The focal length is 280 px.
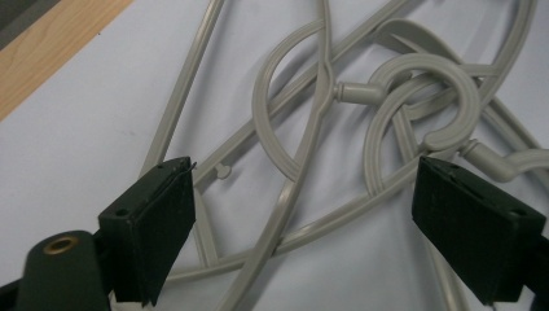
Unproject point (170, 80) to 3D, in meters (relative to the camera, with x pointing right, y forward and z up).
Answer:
(-0.083, 0.222, 0.059)

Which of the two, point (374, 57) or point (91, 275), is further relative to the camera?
point (374, 57)

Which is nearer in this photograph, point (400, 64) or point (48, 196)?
point (400, 64)

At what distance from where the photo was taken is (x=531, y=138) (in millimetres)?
174

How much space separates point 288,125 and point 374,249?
100 millimetres

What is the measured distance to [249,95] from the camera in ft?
0.699

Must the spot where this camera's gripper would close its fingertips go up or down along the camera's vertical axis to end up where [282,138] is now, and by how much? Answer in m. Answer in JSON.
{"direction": "up", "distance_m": 0.020}

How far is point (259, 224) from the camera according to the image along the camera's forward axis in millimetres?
180

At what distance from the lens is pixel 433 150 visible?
160mm

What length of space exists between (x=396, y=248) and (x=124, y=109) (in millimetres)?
216

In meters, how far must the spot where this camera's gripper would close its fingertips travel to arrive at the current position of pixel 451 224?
0.054

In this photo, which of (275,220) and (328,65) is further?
(328,65)

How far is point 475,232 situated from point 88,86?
0.266 metres

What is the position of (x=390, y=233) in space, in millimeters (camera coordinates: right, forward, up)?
(71, 173, -48)

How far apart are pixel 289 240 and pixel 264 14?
0.186 metres

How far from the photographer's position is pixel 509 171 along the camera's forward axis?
14.9cm

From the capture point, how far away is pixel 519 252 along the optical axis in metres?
0.063

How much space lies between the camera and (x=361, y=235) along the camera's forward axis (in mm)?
174

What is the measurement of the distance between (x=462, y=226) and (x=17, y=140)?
0.941 ft

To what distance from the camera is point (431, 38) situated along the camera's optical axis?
0.629ft

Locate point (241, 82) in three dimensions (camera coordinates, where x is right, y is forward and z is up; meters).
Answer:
(-0.026, 0.217, 0.057)

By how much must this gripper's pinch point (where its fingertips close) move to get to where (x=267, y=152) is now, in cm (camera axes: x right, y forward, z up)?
(-1.4, 5.1, 0.9)

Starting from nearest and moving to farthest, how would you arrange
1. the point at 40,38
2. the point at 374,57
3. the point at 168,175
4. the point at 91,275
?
1. the point at 91,275
2. the point at 168,175
3. the point at 374,57
4. the point at 40,38

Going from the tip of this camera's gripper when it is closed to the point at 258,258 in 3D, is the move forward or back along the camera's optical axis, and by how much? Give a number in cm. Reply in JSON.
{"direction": "forward", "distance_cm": 4.0}

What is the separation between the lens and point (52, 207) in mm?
195

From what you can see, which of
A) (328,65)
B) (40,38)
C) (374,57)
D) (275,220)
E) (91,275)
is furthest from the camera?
(40,38)

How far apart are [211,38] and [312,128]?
0.131m
